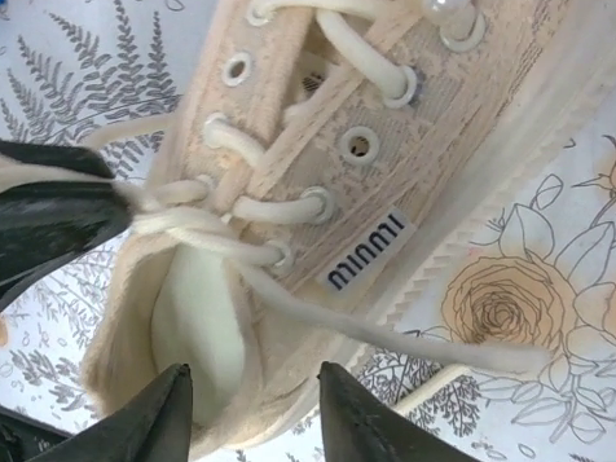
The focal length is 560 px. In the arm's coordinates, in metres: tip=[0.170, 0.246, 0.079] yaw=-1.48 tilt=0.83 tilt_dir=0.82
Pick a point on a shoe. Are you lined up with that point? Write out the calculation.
Shoe: pixel (375, 110)
Spot straight below the gripper: (254, 376)
Error right in the image ≈ 0.025 m
Error up in the image ≈ 0.066 m
Image right, in the arm's axes = (cos(yaw), sin(yaw)) = (cos(-1.48), sin(-1.48)) = (0.091, -0.996)
Image up, in the arm's axes = (-sin(yaw), cos(yaw)) = (0.996, 0.091)
Move = error right × image right + error up × image up = 0.025 × (0.091, -0.996) + 0.066 × (0.996, 0.091) = (0.068, -0.019) m
Goal = tip + move = (0.170, 0.246) + (0.068, -0.019) = (0.238, 0.227) m
Distance to move = √(0.068² + (-0.019)²) = 0.071 m
Lined up (within 0.02 m)? 0.071 ≥ 0.02, so no
